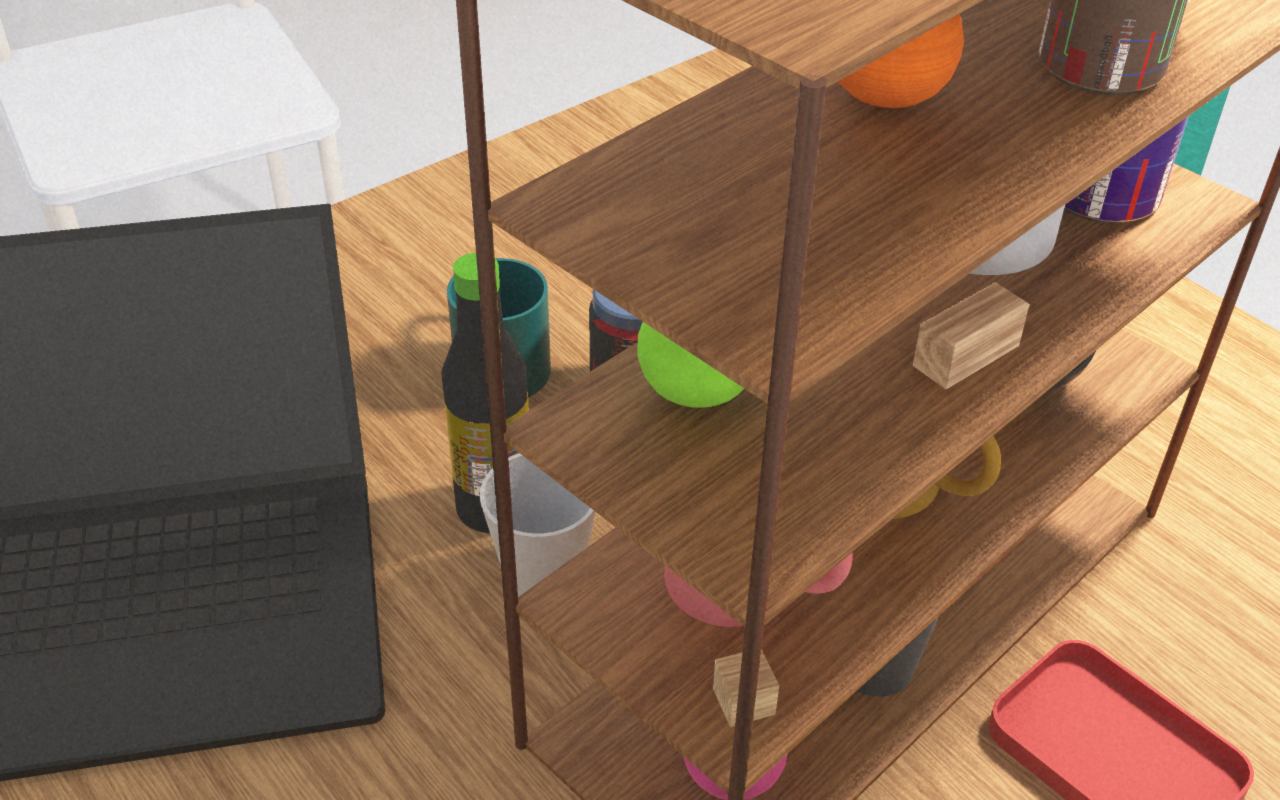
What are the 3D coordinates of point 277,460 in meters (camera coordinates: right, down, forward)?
(-0.278, 0.046, 1.103)

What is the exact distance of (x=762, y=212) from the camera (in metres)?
0.658

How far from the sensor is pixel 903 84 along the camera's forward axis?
69.3cm

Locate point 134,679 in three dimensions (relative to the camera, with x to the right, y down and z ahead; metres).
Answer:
(-0.342, 0.189, 0.971)

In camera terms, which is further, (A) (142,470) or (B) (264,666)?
(A) (142,470)

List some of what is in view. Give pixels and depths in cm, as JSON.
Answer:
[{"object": "tray", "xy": [1111, 734], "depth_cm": 96.0}]

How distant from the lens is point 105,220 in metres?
2.670

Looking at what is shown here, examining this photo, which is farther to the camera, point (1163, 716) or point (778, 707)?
point (1163, 716)

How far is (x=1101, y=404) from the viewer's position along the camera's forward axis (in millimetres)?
986

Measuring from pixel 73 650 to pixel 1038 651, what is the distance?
671 millimetres

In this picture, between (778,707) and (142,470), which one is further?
(142,470)

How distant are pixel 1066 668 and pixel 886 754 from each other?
0.502 feet

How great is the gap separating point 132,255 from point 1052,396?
673 millimetres

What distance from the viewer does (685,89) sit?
156.5 cm

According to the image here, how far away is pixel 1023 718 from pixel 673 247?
49.9 cm

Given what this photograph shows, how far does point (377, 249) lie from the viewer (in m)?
1.347

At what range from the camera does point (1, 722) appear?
945 mm

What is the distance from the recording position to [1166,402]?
98.8 cm
